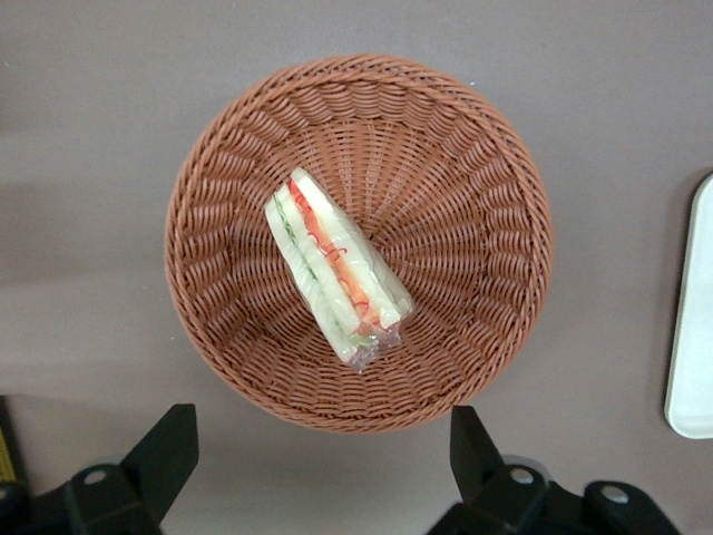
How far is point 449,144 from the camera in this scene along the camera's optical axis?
33.8cm

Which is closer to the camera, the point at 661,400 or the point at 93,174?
the point at 93,174

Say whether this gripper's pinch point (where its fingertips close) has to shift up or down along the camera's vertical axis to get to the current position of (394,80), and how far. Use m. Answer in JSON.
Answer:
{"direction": "up", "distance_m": 0.181}

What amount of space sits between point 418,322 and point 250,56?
0.258m

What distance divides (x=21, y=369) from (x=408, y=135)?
0.414m

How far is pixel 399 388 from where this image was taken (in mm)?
380

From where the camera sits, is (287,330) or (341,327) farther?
(287,330)

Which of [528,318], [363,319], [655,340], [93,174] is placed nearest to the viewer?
[363,319]

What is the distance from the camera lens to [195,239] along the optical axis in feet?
1.093

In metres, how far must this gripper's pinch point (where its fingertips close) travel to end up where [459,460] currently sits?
0.053

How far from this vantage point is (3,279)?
381 millimetres

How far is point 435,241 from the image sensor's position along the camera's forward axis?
363 millimetres

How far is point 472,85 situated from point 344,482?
39.4 cm

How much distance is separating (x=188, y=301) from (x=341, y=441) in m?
0.211

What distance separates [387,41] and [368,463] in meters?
0.388

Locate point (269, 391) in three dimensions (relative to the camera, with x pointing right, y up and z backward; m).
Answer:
(-0.076, -0.099, -0.361)

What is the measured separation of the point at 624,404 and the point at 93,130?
1.783 feet

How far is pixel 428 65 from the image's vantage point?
340 mm

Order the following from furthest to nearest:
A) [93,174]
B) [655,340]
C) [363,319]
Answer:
1. [655,340]
2. [93,174]
3. [363,319]

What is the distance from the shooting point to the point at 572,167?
0.363 metres

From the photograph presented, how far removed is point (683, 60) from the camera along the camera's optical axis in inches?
13.47

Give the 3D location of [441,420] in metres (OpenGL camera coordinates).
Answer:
(0.081, -0.146, -0.427)

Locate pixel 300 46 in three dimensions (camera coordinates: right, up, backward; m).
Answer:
(-0.046, 0.177, -0.335)

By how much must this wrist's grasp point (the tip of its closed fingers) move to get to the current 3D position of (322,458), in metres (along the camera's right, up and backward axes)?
(-0.025, -0.135, -0.273)

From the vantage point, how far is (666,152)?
36.1cm

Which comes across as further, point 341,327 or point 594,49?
point 594,49

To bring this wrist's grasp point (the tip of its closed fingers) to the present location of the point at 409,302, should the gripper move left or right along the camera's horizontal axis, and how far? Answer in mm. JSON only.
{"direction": "right", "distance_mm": 47}
